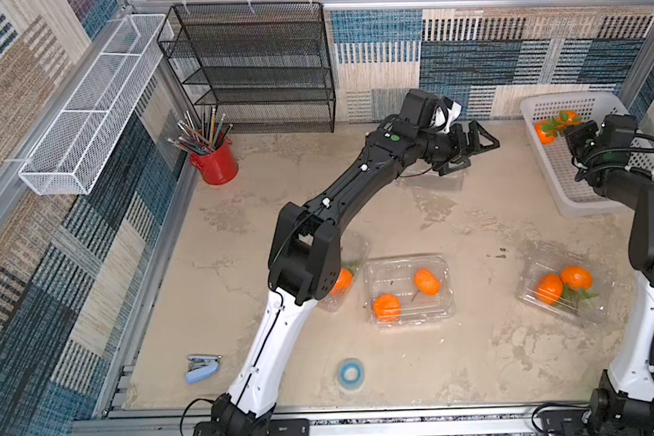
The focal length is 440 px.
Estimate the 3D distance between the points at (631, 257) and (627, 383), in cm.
18.8
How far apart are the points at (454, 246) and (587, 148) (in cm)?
35.8
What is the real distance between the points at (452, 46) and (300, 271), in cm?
70.5
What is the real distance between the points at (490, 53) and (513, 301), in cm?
60.0
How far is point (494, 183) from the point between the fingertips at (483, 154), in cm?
17.9
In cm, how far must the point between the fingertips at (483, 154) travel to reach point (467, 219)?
19.5
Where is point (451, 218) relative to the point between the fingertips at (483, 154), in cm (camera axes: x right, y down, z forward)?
-5.1, 14.9, 12.4
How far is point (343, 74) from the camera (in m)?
1.148
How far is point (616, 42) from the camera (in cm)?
108.0
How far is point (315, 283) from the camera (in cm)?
61.5
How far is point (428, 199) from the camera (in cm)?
107.8
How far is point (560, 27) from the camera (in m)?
1.051
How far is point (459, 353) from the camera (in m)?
0.843
